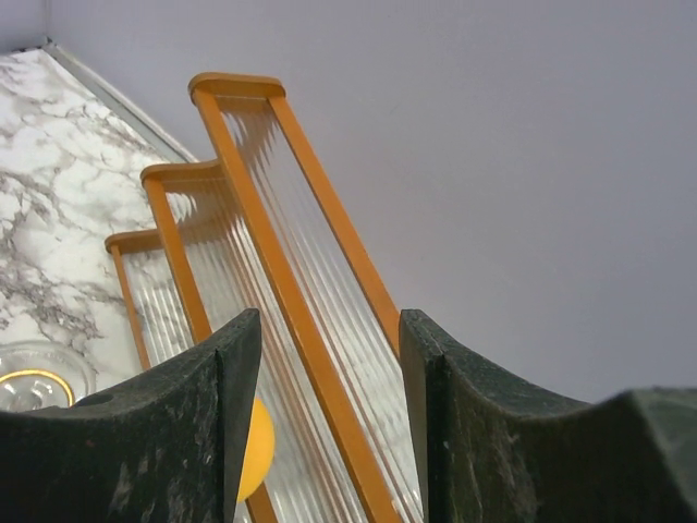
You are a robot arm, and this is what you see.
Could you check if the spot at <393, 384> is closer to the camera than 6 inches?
no
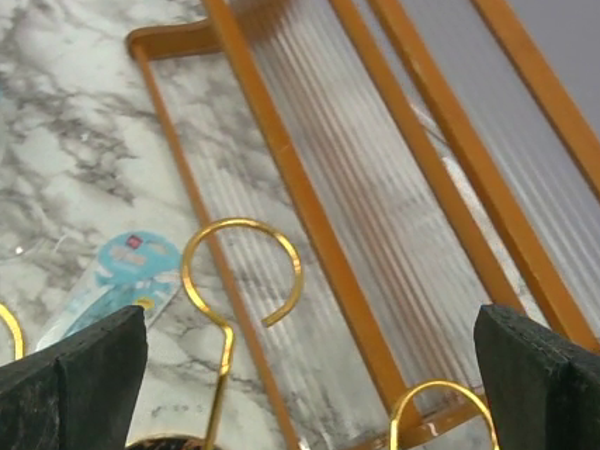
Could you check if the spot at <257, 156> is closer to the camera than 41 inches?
yes
